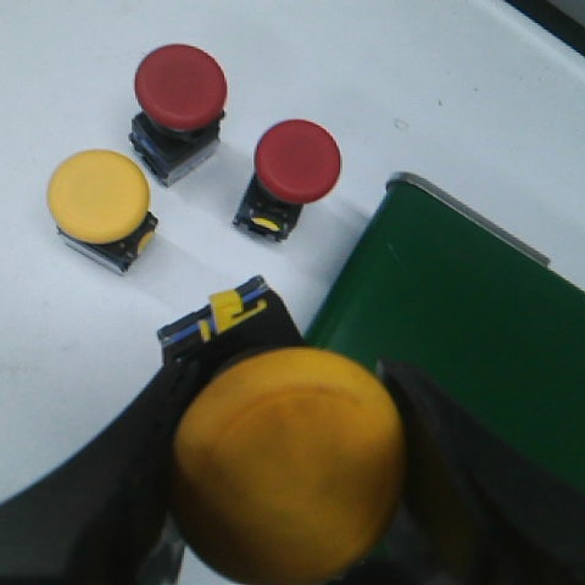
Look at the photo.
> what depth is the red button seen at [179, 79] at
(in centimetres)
25.3 centimetres
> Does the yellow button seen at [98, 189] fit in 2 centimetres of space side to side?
no
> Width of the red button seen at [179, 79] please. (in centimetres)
3.7 centimetres
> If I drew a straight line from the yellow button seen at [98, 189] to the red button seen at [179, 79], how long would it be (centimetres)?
5.9 centimetres
